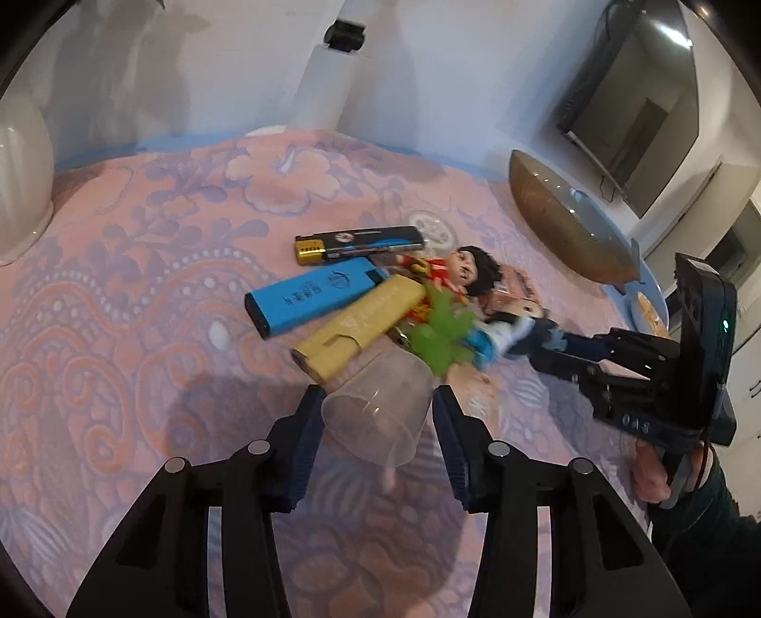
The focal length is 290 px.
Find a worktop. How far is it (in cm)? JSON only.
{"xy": [143, 285], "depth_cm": 11.8}
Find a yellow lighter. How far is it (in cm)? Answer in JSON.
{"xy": [357, 328], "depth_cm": 13.9}
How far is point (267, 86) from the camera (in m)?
0.229
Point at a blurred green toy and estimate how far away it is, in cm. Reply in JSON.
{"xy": [438, 340], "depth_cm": 15.2}
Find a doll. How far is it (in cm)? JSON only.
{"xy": [471, 276], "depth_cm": 17.3}
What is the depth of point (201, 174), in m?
0.170
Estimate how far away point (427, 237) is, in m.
0.212
